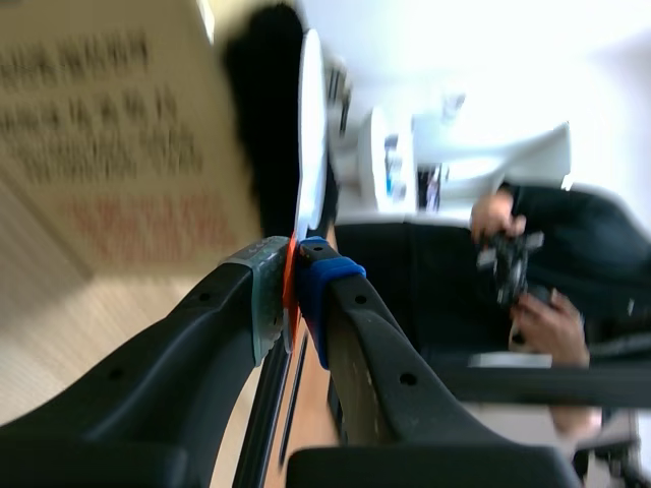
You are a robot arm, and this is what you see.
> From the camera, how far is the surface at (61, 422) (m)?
0.053 m
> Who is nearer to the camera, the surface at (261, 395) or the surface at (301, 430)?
The surface at (261, 395)
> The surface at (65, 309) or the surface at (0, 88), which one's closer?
The surface at (0, 88)
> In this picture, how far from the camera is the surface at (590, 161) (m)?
2.230 m
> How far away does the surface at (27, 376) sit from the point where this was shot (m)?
0.161 m
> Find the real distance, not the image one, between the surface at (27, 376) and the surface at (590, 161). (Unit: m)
2.660 m
